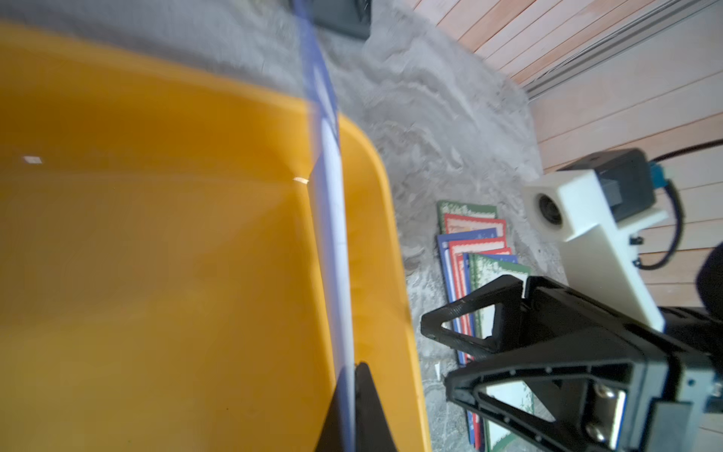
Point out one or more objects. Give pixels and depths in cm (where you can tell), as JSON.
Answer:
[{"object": "sheet", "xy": [332, 219]}, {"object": "yellow storage box", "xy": [156, 234], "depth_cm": 15.6}]

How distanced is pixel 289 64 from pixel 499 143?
0.432 meters

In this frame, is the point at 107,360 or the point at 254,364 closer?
the point at 107,360

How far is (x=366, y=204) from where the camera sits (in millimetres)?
199

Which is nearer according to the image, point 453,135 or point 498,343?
point 498,343

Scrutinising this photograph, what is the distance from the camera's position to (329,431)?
2.51 inches

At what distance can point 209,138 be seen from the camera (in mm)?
157

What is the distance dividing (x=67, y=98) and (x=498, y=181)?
53.0 cm

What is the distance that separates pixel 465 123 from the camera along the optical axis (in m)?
0.424

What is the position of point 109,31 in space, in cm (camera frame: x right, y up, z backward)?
(-15.7, 12.0, -16.1)

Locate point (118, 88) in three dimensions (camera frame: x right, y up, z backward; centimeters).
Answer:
(-10.8, 6.1, -11.5)

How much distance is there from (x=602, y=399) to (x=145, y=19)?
34.0 cm

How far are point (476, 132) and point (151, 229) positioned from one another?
47.1cm

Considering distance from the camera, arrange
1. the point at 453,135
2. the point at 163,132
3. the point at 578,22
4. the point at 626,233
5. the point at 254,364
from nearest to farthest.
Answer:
the point at 626,233 → the point at 163,132 → the point at 254,364 → the point at 453,135 → the point at 578,22

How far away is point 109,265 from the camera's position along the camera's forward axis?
14.1 cm

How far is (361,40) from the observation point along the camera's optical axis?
0.298m

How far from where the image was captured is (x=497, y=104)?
0.519m

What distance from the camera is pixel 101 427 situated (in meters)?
0.129
